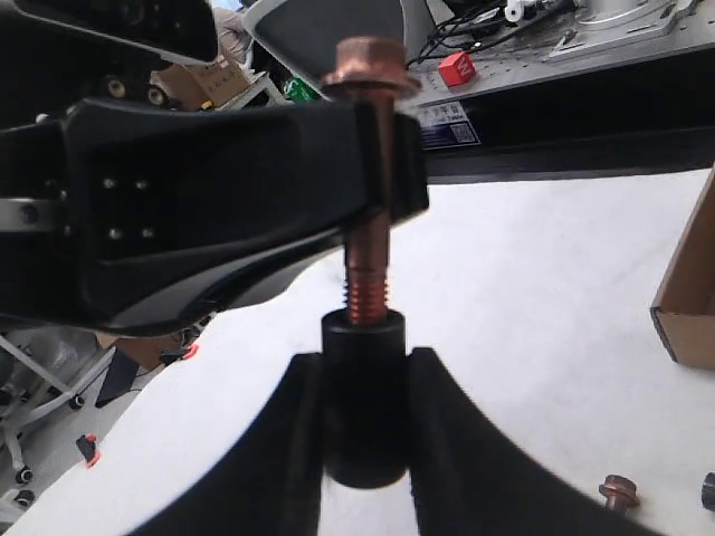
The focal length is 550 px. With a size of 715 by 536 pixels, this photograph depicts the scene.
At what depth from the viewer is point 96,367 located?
2.696m

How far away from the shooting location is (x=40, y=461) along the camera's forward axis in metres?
2.349

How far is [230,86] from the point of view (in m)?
2.133

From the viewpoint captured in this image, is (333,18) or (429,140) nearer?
(429,140)

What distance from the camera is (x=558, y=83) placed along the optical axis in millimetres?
568

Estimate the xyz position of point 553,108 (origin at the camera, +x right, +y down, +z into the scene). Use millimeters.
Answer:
(205, -146, 591)

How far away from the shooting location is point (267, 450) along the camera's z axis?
0.084m

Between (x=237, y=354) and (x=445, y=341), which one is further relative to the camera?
(x=237, y=354)

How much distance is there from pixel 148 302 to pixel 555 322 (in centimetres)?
33.8

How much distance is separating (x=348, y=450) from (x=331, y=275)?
51.9cm

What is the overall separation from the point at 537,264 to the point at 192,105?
2.005 m

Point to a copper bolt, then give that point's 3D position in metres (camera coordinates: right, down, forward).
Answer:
(368, 285), at (0.001, 0.008, 0.106)

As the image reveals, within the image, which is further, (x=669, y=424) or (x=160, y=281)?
(x=669, y=424)

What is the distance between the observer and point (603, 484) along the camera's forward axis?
0.289 m

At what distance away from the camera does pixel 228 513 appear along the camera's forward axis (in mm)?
69

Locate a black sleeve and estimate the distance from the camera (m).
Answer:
[363,336], 0.104 m

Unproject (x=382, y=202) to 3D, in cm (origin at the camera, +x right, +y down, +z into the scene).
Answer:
(0.4, -0.8, 10.0)

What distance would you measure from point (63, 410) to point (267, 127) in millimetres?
3009

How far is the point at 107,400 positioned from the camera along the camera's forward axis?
2.415 metres
